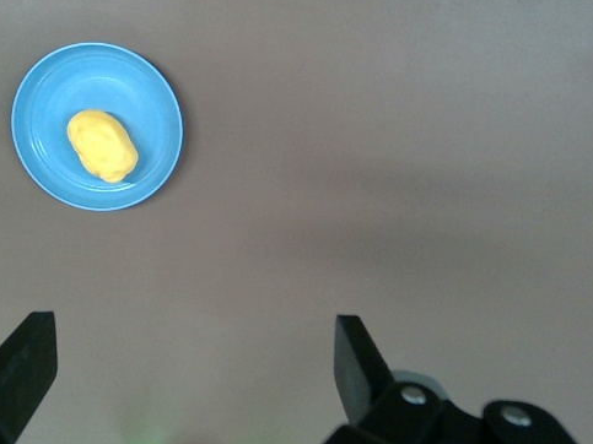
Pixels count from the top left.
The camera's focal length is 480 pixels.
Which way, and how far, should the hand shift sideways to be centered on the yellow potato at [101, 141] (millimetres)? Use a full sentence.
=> Measured left/right from the fingertips, the yellow potato at [101, 141] sits 130 millimetres left.
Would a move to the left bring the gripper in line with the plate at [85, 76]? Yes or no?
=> yes
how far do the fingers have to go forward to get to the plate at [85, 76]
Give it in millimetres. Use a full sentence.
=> Along the gripper's pointing direction, the plate at [85, 76] lies ahead of the fingertips by 405 millimetres.
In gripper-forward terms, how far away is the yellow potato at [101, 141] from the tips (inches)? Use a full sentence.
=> The axial distance from the jaws to the yellow potato at [101, 141] is 14.6 inches.
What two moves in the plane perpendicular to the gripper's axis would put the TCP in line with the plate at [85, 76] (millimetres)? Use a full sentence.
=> The in-plane displacement from the gripper axis to the plate at [85, 76] amounts to 156 millimetres left and 103 millimetres up.
